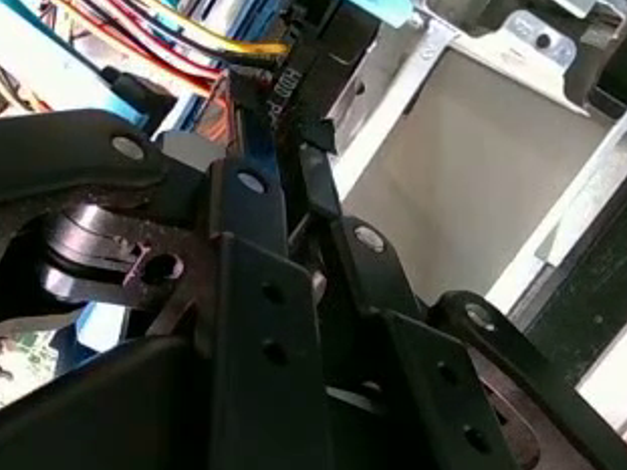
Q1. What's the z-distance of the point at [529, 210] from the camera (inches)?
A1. It's roughly 7.4 in from the lens.

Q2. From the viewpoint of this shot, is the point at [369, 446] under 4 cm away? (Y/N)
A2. N

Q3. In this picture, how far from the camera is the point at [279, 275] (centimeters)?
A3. Around 9.8 cm.

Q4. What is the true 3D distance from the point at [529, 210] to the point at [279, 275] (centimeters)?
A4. It's about 10.4 cm.

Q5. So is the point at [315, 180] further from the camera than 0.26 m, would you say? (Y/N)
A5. N

